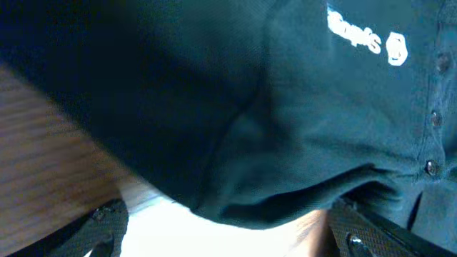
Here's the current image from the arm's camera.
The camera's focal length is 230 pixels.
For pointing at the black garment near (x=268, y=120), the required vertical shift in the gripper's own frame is up.
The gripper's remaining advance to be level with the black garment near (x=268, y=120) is 4.2 centimetres.
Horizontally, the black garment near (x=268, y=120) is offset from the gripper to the right.
